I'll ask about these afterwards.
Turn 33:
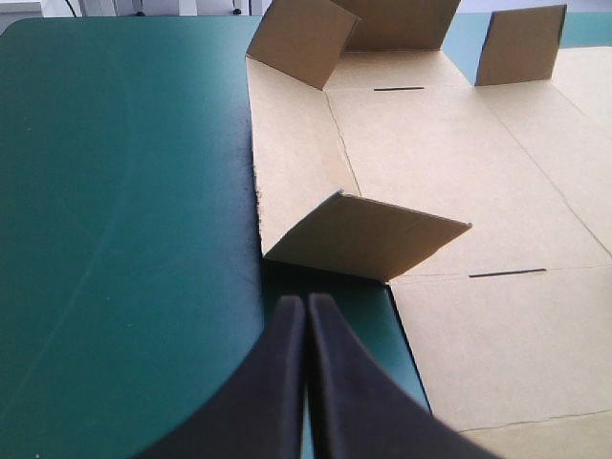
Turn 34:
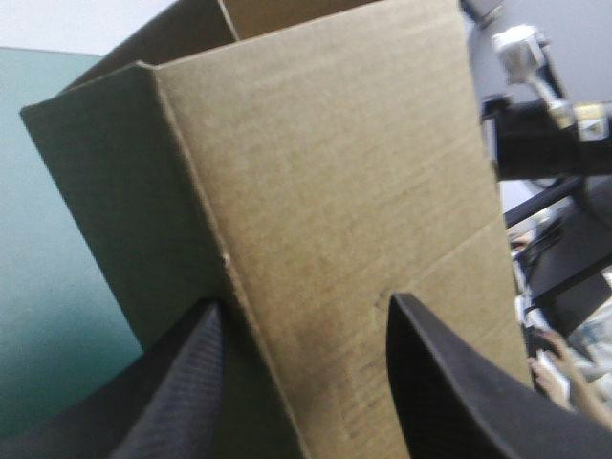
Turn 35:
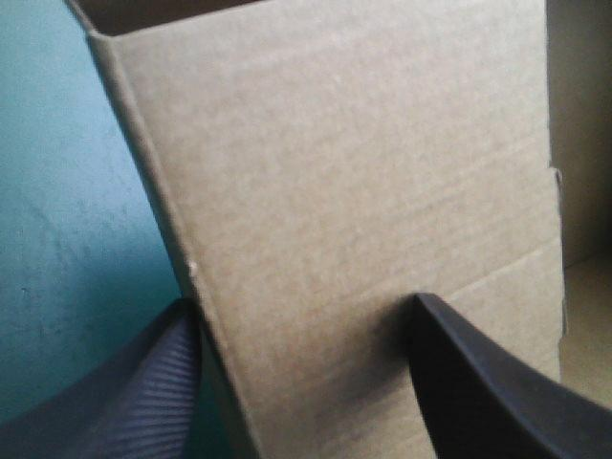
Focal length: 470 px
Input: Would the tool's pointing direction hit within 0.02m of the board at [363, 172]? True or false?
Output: False
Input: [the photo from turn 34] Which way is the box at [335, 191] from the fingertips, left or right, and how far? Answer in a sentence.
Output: I need to move sideways to line up with the box at [335, 191], and the move is 0.007m to the right.
